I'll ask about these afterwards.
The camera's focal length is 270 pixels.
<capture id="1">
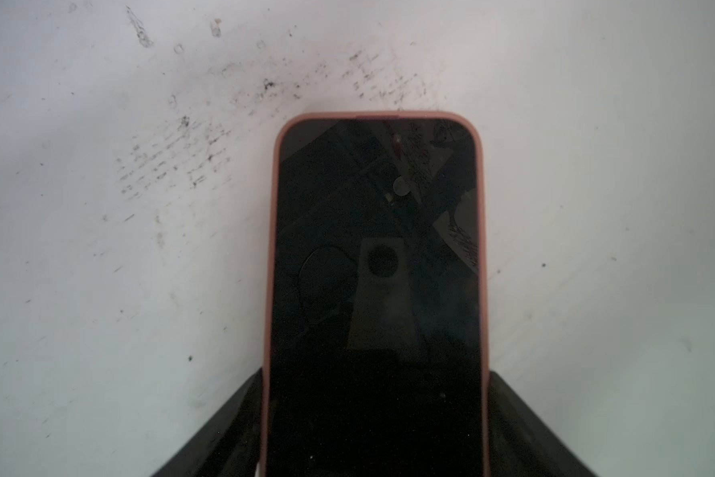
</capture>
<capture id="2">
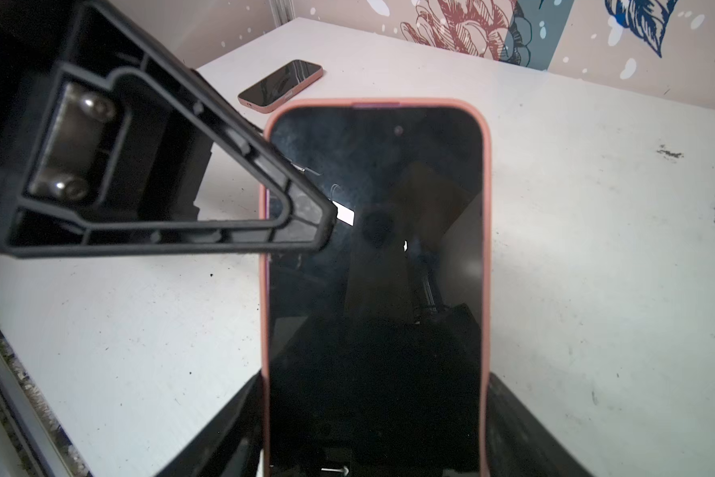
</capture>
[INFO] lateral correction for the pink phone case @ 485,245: Right
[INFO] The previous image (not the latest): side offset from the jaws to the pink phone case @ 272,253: Left 0.033 m
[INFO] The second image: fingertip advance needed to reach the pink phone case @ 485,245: 0.013 m
